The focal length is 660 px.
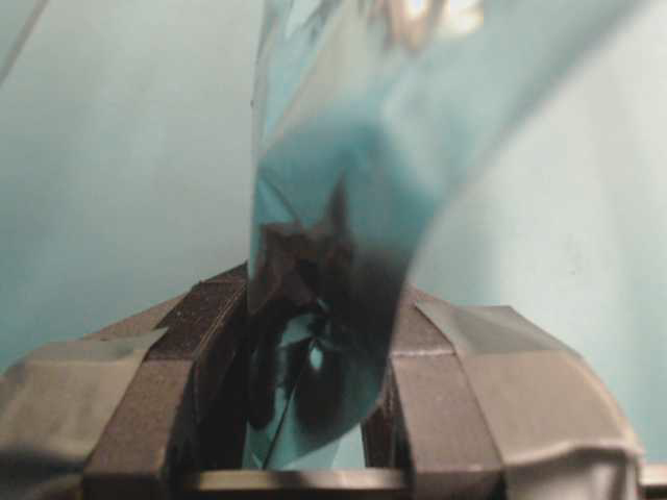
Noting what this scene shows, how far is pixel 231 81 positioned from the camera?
0.24 m

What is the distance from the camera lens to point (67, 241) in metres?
0.19

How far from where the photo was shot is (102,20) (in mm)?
253

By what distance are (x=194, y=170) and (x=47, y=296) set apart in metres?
0.06

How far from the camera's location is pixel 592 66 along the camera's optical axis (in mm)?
269

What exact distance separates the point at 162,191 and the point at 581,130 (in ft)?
0.50

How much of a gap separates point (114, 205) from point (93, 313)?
0.04m

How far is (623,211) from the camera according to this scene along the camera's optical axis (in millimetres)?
224

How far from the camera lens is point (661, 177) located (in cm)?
23.6

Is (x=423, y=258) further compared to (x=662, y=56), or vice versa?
(x=662, y=56)

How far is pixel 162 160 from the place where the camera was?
21.3 cm

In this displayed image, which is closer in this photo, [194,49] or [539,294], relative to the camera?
[539,294]

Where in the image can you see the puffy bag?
(344, 156)

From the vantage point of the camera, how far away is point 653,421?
180mm

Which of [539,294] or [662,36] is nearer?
[539,294]

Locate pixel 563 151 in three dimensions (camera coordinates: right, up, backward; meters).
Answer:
(0.087, 0.034, -0.238)

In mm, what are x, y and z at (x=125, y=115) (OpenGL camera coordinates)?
(-66, 44, -224)
